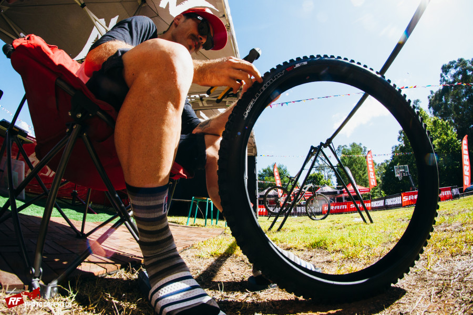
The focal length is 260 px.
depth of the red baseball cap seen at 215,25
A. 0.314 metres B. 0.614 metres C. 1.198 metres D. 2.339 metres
C.
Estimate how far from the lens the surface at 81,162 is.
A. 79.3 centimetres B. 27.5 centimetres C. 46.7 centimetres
A.
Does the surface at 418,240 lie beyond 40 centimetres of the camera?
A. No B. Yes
B.
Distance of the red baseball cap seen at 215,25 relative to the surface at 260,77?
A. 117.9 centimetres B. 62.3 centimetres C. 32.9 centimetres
B.
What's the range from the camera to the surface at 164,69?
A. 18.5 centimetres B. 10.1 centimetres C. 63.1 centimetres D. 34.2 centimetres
C.
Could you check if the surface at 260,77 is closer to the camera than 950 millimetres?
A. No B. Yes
B.
